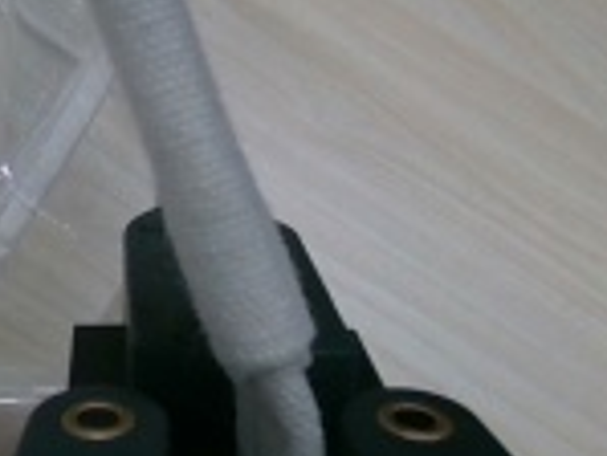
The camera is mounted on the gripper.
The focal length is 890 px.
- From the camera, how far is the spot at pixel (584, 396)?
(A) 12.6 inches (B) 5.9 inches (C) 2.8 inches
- (A) 12.6 inches
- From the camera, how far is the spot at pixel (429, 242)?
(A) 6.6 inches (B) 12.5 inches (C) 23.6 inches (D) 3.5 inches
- (B) 12.5 inches
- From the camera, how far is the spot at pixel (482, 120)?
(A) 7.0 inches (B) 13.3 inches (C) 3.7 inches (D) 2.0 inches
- (B) 13.3 inches
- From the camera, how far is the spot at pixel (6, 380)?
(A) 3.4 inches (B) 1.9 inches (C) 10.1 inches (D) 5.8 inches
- (C) 10.1 inches
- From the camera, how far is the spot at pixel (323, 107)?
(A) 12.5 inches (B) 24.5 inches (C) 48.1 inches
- (A) 12.5 inches
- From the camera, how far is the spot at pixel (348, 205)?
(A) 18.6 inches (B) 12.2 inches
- (B) 12.2 inches
